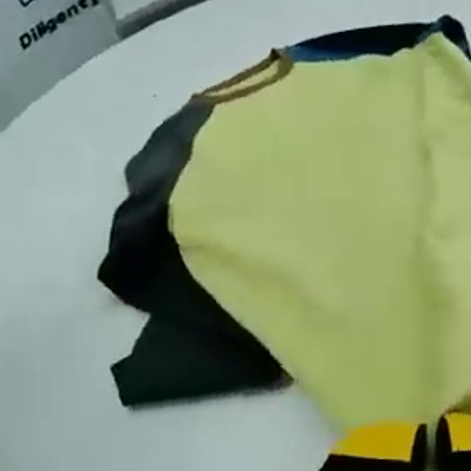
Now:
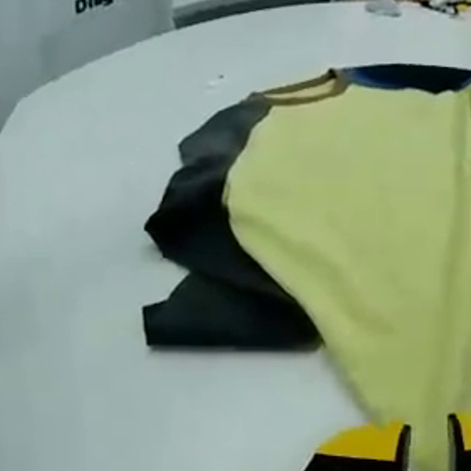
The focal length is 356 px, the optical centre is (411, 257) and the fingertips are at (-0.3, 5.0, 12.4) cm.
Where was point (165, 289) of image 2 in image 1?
[128, 342]
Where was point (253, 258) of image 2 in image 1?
[206, 289]
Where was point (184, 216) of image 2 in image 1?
[137, 254]
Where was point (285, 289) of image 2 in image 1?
[240, 319]
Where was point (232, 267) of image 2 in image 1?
[188, 304]
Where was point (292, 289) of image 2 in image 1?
[247, 317]
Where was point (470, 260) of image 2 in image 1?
[445, 236]
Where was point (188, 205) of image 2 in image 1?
[138, 241]
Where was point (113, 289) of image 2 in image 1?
[80, 351]
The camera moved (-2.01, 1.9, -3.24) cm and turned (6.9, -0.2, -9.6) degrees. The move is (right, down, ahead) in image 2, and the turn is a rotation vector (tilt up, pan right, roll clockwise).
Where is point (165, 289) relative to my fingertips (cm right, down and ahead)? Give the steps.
Same point in image 1: (128, 342)
Lens distortion: too large to triangulate
Depth by eye: about 19.4 cm
Right of the camera: about -16.4 cm
Down from the camera: about 2.1 cm
Offset = (right, down, depth) - fingertips = (-16.4, 2.1, 19.4) - (-0.3, 5.0, 12.4) = (-16.1, -2.9, 7.0) cm
If I closed now, would that point be between the fingertips? no
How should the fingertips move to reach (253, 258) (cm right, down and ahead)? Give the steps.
Same point in image 1: (206, 289)
Lens distortion: too large to triangulate
Depth by eye: about 21.2 cm
Right of the camera: about -10.1 cm
Down from the camera: about 0.1 cm
Offset = (right, down, depth) - fingertips = (-10.1, 0.1, 21.2) - (-0.3, 5.0, 12.4) = (-9.8, -4.9, 8.8) cm
If I closed now, would that point be between the fingertips? no
